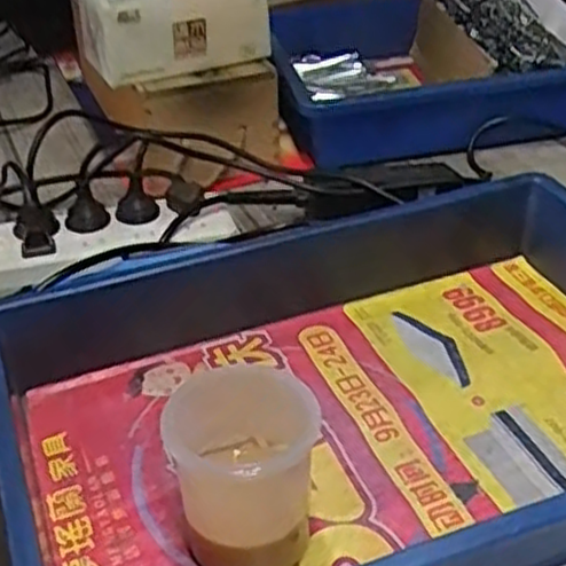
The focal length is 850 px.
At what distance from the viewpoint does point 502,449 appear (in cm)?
51.4

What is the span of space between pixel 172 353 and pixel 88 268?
0.084 m

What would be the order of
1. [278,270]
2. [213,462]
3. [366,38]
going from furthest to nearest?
[366,38], [278,270], [213,462]

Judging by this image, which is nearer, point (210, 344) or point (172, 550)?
point (172, 550)

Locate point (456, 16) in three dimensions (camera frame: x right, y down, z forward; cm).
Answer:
(17.6, -26.9, 87.6)

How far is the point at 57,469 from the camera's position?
50.5 cm

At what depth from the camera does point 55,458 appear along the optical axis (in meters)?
0.510

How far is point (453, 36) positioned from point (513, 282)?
0.338 meters

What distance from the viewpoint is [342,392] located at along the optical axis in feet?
1.809

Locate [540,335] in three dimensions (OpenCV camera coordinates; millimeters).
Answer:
(177, 36, 586)

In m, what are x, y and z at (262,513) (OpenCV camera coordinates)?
(-0.010, 0.112, 0.409)

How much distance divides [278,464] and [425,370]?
0.193 meters

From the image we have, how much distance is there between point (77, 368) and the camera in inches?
22.21

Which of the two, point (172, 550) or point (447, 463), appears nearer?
point (172, 550)

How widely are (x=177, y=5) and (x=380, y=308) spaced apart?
29.2 centimetres

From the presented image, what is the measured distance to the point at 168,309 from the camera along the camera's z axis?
577 millimetres

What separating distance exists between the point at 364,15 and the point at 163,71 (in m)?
0.507

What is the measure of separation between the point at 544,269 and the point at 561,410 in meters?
0.145

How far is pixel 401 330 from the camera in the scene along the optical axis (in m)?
0.592

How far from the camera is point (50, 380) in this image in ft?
1.827

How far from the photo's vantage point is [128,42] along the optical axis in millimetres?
682

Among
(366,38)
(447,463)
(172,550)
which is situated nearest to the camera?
(172,550)
